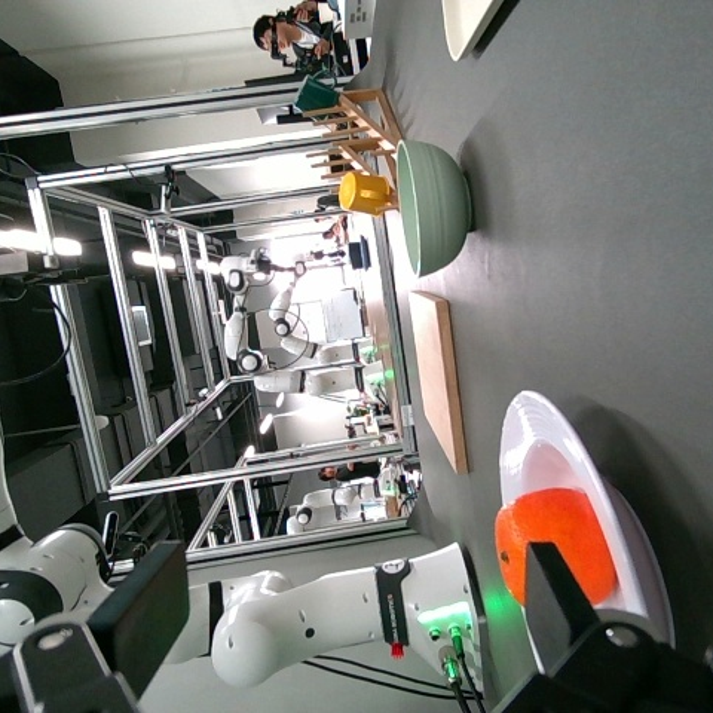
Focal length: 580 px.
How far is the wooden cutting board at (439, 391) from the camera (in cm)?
83.5
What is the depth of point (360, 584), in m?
0.866
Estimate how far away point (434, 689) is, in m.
0.861
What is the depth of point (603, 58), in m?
0.254
